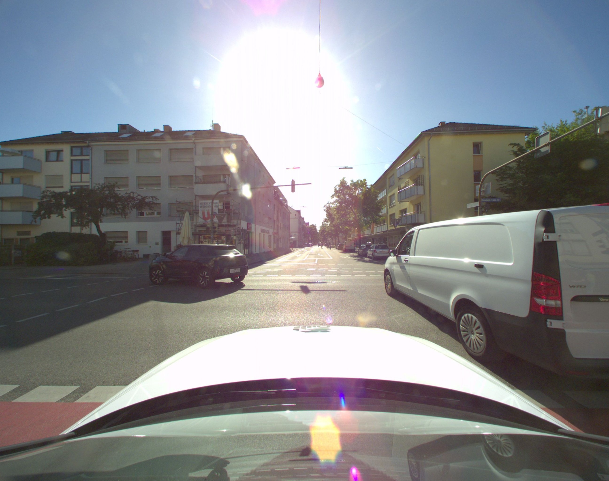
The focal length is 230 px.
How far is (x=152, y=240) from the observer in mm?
23358

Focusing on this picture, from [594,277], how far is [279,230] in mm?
44410

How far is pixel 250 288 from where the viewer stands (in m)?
7.69

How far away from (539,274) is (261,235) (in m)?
30.5

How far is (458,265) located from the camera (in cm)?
321

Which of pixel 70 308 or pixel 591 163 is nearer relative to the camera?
pixel 70 308

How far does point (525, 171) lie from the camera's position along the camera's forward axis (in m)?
17.8

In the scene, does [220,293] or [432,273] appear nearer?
[432,273]

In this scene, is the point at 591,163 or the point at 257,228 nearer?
the point at 591,163

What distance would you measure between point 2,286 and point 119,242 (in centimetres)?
1662

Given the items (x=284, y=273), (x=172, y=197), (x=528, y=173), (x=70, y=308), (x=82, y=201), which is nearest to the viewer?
(x=70, y=308)

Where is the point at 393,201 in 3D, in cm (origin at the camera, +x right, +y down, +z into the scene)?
(1227, -544, 3315)

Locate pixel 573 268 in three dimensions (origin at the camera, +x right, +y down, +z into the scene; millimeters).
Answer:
(2239, 244, 1930)

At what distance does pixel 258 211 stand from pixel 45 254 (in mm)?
18670

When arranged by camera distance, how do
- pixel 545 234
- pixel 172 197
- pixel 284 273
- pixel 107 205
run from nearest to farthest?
pixel 545 234 → pixel 284 273 → pixel 107 205 → pixel 172 197

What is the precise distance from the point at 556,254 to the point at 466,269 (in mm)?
1076

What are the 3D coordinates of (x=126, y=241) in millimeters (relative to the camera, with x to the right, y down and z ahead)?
(-19145, 251, 23968)

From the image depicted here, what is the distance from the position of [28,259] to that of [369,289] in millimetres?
23672

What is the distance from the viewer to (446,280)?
3473 millimetres

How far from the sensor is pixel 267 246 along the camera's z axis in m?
34.9

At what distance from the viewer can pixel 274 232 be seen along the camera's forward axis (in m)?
38.5

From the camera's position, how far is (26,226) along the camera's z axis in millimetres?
24059

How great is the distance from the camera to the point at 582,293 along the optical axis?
6.22 ft
